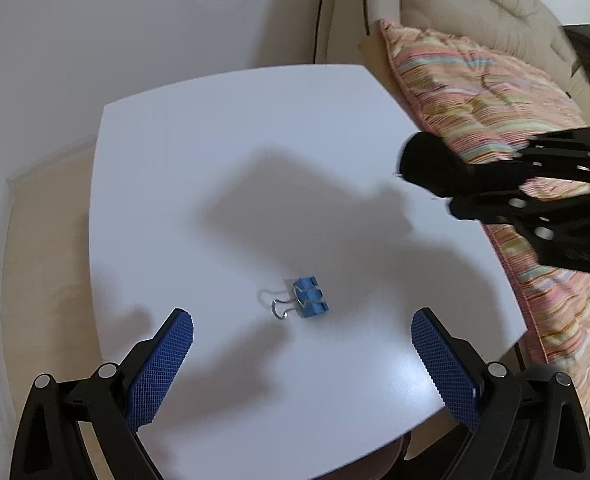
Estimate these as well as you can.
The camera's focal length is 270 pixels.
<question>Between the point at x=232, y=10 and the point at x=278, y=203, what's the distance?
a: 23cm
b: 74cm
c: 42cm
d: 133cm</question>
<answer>b</answer>
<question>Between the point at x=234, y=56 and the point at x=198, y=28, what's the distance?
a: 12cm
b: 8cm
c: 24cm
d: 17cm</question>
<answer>d</answer>
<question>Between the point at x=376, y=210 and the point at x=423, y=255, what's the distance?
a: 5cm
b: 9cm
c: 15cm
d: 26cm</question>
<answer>a</answer>
